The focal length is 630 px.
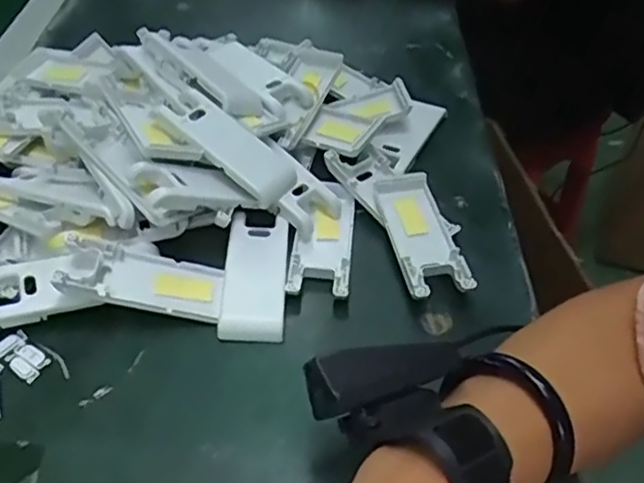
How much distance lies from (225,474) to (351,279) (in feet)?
0.464

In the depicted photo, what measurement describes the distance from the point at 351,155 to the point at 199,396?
203 millimetres

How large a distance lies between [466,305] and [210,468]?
17.7cm

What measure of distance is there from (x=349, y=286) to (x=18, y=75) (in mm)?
320

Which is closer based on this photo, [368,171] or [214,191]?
[214,191]

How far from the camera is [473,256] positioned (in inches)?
15.81

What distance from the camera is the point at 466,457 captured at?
25.0cm

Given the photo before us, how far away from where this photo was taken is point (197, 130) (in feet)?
1.377

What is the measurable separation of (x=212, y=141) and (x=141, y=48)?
12.0cm

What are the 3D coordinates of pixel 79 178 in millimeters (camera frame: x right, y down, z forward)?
(-159, -41, 411)

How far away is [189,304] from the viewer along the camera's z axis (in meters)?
0.380

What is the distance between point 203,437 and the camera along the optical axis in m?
0.331

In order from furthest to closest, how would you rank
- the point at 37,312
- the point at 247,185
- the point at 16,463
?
the point at 247,185, the point at 37,312, the point at 16,463

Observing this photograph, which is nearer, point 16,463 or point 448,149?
point 16,463

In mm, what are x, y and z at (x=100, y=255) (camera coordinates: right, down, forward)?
(-133, 8, 378)

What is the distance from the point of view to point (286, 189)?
1.412 ft

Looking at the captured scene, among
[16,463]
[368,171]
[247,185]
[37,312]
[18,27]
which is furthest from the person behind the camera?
[18,27]

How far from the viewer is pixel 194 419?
1.106ft

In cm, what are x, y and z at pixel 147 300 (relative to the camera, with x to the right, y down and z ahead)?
(-10.4, 3.5, 37.3)

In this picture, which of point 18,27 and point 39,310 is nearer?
point 39,310

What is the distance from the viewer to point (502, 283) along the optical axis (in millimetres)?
392

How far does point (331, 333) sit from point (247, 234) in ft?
0.297

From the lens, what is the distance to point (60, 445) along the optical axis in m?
0.325
